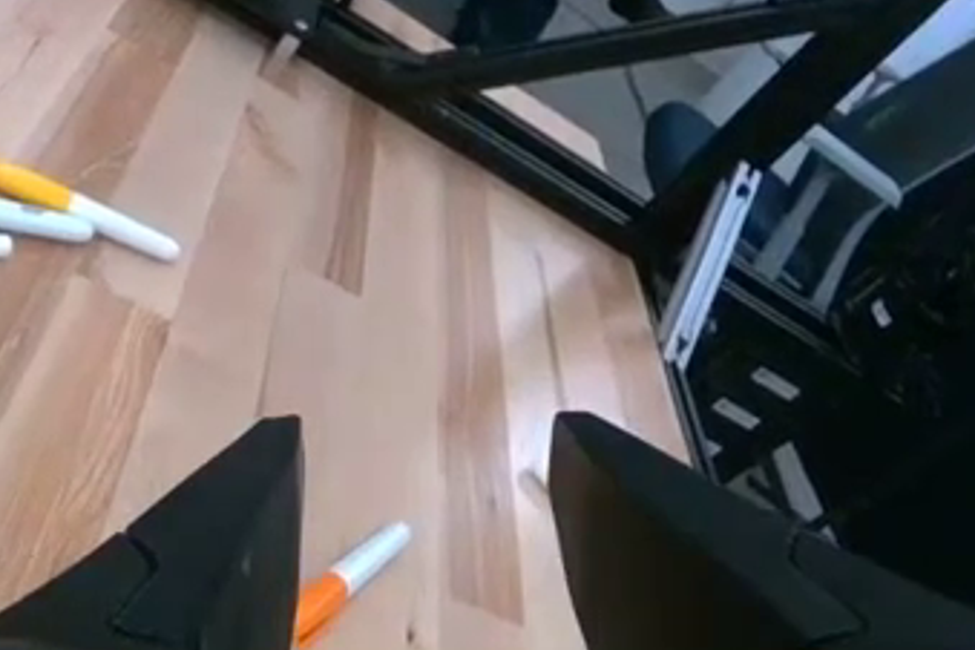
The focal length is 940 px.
> If the orange-capped marker at <329, 593> rolls and bumps the yellow-capped marker at <10, 176>, does the yellow-capped marker at <10, 176> get pushed right or left as the camera sees it?
1: left 2: right
1: left
> Turned a quarter turn clockwise, would the yellow-capped marker at <10, 176> sit above the orange-capped marker at <329, 593> in the picture?
1: no 2: yes
2: yes
